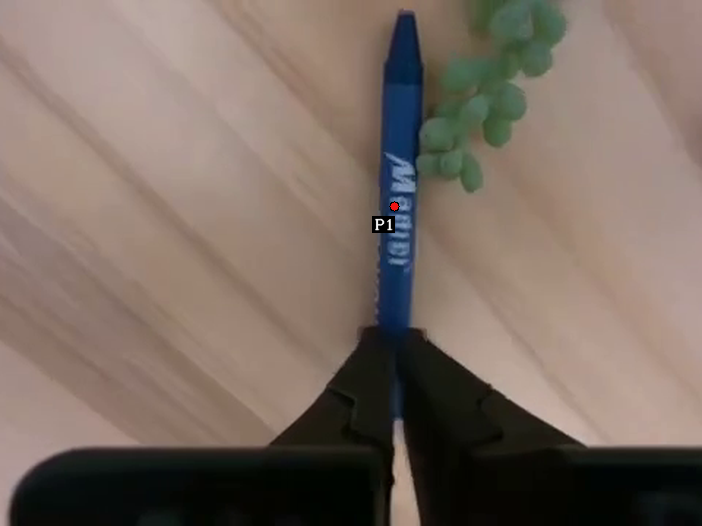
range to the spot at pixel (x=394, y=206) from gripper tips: 0.034 m
